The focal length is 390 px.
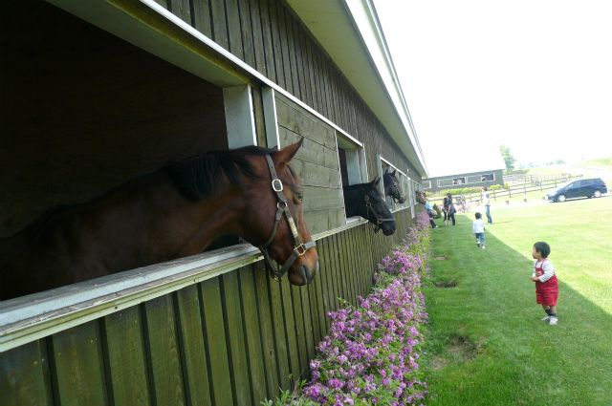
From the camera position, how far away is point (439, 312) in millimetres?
5805

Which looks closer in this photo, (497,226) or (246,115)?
(246,115)

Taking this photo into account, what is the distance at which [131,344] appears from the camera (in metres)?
1.44

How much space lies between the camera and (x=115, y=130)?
2.90 m

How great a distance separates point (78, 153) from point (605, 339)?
19.4ft

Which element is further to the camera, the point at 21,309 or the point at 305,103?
the point at 305,103

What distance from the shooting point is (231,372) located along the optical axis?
202 centimetres

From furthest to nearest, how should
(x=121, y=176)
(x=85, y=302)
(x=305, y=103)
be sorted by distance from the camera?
(x=305, y=103) → (x=121, y=176) → (x=85, y=302)

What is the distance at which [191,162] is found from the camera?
211cm

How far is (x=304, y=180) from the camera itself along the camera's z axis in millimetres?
3229

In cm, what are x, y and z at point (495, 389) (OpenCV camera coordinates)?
(175, 172, 358)

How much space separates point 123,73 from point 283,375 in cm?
245

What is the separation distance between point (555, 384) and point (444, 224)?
789 inches

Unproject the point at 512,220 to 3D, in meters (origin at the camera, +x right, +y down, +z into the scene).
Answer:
(10.77, 0.90, 20.30)

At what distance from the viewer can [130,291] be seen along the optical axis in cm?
140

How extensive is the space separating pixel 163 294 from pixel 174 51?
116cm

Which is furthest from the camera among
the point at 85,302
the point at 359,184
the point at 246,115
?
the point at 359,184

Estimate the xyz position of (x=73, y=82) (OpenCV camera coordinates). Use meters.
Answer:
(-1.81, -0.94, 3.02)

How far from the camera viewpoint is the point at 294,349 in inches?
113

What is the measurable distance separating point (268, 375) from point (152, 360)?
106cm

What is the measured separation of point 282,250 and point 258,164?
0.52 meters

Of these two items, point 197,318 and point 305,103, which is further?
point 305,103

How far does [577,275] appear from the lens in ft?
25.2
